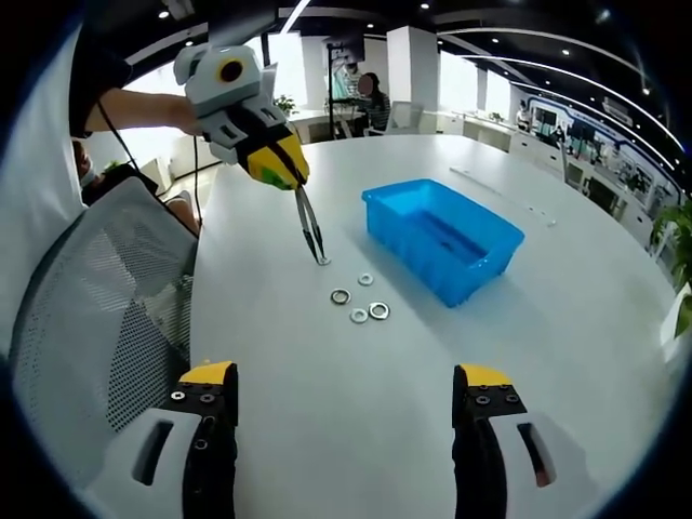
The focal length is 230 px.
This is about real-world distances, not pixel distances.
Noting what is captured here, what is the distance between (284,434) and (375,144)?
790mm

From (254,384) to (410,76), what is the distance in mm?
4394

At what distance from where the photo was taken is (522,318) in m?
0.175

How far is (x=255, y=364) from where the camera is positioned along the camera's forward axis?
16.0cm

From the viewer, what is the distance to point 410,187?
0.292 metres

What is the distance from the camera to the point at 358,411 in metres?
0.132

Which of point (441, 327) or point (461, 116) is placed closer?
point (441, 327)

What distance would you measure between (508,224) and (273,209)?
0.342m

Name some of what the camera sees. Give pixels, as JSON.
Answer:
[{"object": "mesh chair", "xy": [98, 314]}]

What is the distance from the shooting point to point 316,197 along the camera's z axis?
379 mm

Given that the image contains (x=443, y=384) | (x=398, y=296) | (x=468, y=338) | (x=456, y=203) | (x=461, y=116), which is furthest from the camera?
(x=461, y=116)

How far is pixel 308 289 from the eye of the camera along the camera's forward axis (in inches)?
8.71

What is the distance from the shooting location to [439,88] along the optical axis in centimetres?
316.8

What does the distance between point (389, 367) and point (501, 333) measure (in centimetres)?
10.9

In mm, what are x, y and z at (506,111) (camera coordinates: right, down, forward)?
(3939, -3800, 3672)

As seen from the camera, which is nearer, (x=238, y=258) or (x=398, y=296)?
(x=398, y=296)

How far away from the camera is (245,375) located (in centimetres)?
15.1

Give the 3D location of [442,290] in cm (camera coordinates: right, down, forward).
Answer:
(8.6, 2.3, 19.5)
